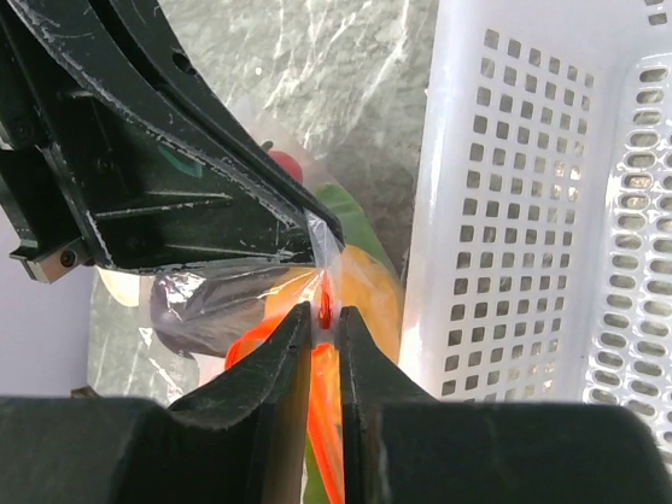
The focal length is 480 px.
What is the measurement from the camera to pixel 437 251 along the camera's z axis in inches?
6.99

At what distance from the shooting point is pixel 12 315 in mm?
634

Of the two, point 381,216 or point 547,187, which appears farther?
point 381,216

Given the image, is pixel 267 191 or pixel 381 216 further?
pixel 381 216

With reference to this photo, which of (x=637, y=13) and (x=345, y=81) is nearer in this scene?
(x=637, y=13)

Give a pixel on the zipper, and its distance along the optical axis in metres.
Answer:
(326,308), 0.146 metres

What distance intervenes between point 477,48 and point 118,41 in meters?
0.122

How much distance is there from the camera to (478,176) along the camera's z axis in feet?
0.603

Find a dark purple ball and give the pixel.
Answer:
(194, 310)

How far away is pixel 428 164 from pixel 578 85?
0.092 metres

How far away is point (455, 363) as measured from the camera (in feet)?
0.627

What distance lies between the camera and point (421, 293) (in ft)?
0.591

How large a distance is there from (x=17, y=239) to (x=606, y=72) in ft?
2.216

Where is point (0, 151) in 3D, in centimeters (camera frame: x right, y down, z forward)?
(-10.4, -3.1, 14.7)

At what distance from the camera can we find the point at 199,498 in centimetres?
4.9

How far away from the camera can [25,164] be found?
6.04 inches

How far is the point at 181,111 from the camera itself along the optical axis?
0.149 m

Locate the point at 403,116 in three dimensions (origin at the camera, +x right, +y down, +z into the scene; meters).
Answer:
(0.044, -0.088, 0.309)

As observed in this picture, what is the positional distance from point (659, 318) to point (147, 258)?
0.725 feet
